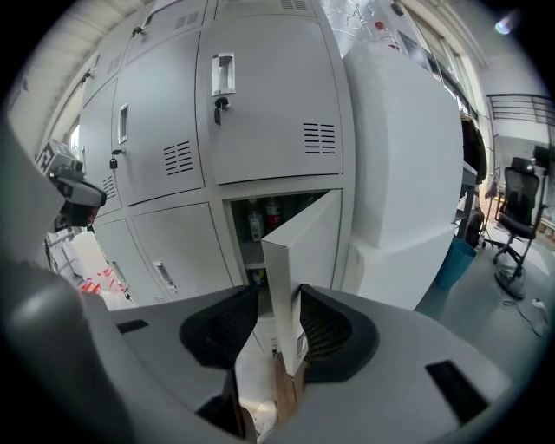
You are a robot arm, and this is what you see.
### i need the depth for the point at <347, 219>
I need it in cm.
Estimated at 29.4 cm.

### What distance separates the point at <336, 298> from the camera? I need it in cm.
Maybe 6.7 cm.

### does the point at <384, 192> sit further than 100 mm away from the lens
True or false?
true

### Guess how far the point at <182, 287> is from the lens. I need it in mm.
Maybe 342 mm.

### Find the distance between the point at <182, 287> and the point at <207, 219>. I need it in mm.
Around 273 mm, point to point.

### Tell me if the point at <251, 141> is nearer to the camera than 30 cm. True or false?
true

